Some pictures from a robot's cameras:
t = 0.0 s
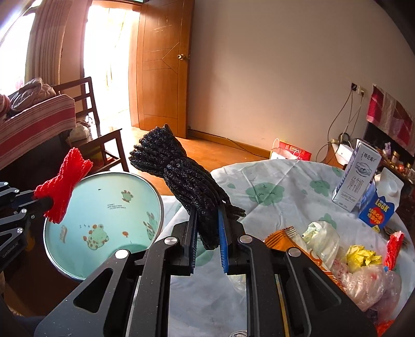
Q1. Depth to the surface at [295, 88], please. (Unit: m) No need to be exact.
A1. approx. 1.2 m

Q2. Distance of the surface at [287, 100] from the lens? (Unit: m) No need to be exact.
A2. approx. 1.3 m

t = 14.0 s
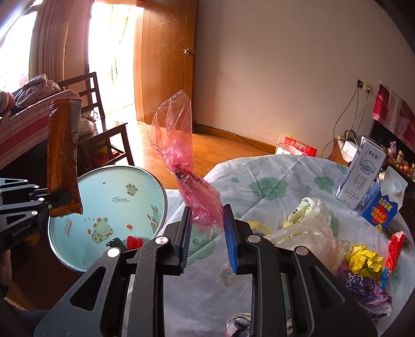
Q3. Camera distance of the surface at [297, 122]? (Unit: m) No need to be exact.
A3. approx. 1.4 m

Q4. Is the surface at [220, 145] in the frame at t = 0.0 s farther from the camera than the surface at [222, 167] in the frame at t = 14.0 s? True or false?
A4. true

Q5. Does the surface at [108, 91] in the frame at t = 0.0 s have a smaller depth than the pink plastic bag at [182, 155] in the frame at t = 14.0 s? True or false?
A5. false

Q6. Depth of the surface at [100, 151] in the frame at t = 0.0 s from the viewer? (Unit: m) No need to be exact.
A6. approx. 1.2 m

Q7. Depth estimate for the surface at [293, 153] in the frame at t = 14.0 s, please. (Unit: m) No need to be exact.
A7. approx. 1.2 m

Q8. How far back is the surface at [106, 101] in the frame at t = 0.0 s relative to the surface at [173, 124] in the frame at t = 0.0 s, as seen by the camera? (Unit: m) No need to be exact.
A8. approx. 0.8 m

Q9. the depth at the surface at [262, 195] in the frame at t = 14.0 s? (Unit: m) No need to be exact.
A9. approx. 0.2 m

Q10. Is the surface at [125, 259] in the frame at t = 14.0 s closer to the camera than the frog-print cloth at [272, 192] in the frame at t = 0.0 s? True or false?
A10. true

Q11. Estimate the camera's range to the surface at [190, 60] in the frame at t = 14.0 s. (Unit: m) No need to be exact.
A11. approx. 1.4 m

